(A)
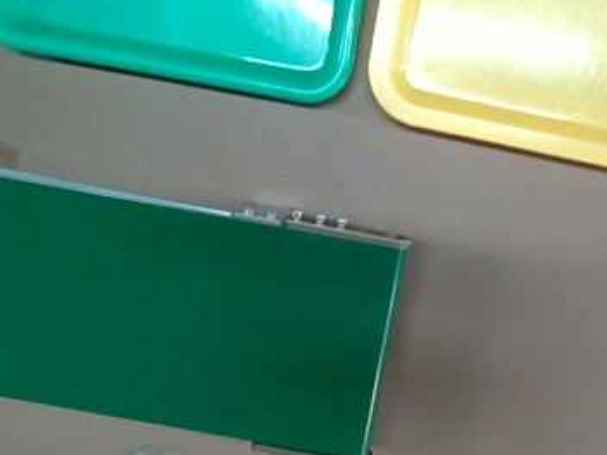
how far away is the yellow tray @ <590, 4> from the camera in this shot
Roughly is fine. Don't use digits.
Four hundred thirty-nine millimetres.
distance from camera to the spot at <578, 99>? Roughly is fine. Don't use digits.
Four hundred fifty millimetres.
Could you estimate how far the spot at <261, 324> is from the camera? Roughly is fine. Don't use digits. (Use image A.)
Four hundred forty-one millimetres.
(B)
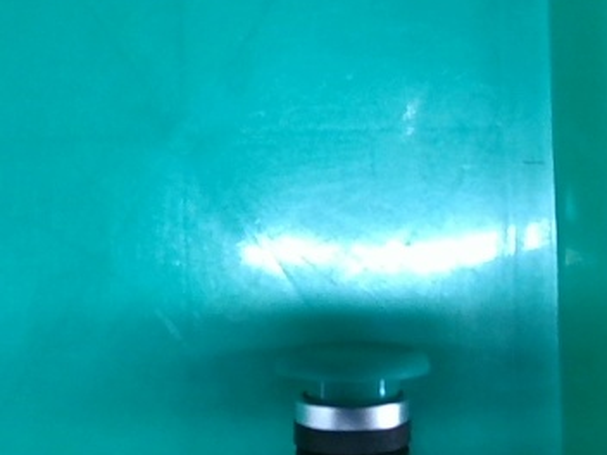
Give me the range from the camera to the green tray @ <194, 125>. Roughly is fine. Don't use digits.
Two hundred millimetres.
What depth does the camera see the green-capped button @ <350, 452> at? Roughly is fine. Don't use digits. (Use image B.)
One hundred fifty-six millimetres.
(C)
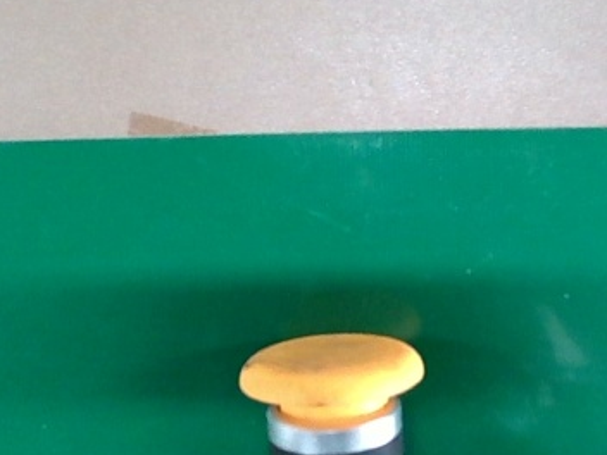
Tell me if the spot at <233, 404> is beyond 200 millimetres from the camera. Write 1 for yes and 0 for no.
0
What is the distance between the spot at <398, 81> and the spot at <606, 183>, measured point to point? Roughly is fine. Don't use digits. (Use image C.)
Ninety-two millimetres.
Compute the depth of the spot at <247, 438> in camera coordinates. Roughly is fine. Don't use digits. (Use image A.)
Four hundred fifty-four millimetres.
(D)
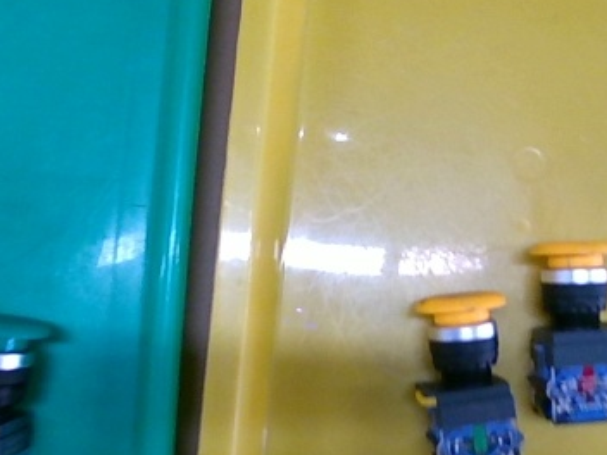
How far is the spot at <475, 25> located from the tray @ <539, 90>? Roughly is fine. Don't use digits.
Forty-two millimetres.
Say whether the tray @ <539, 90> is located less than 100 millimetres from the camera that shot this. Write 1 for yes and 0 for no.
0
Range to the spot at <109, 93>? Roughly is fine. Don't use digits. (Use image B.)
Two hundred four millimetres.
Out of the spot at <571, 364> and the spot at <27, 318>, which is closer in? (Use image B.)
The spot at <571, 364>.
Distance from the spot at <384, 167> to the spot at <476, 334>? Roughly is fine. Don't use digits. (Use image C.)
Forty-five millimetres.
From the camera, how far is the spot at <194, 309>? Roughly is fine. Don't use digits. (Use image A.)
Four hundred forty-five millimetres.
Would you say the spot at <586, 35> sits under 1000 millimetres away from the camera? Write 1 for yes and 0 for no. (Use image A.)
1
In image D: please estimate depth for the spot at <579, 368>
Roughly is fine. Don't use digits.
Two hundred sixty-four millimetres.
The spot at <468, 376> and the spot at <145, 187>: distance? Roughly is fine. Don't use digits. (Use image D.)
One hundred sixty millimetres.
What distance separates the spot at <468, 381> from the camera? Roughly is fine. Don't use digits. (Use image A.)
Four hundred ninety-five millimetres.
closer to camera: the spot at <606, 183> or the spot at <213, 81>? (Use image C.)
The spot at <606, 183>.
